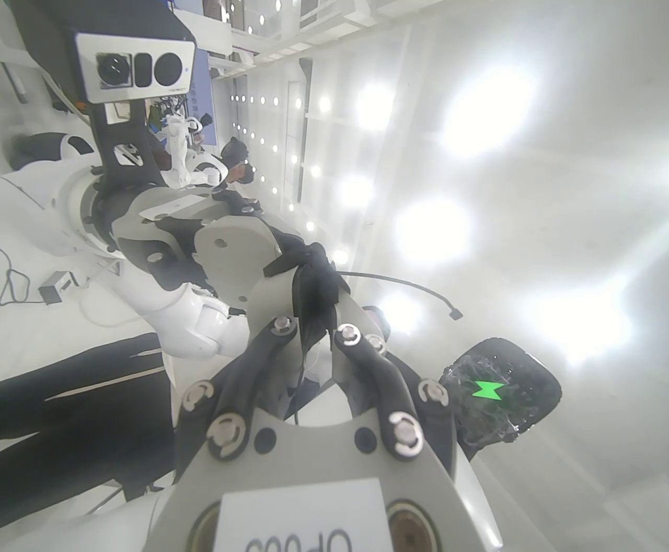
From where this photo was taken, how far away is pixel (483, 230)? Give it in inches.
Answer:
That's 133.3 in.
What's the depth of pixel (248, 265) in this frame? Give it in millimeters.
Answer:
Roughly 134 mm from the viewpoint.
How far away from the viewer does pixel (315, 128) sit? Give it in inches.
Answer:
Depth: 213.2 in.
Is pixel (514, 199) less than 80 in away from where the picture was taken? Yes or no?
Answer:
no
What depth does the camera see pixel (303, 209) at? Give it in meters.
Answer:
About 6.284 m.
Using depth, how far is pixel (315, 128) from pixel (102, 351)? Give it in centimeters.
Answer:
Best guess: 595.1 cm.
